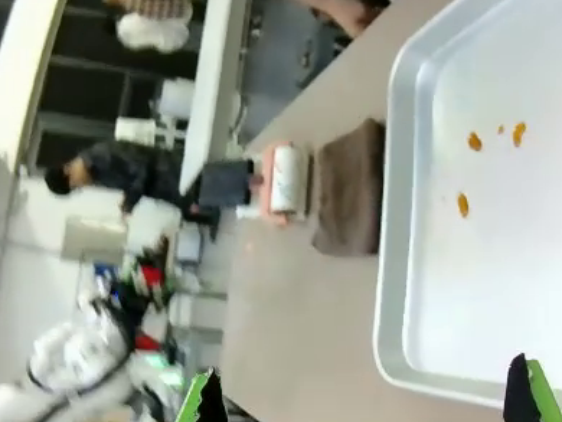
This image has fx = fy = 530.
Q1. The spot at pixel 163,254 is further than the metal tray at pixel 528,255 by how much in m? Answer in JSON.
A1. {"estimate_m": 2.05}

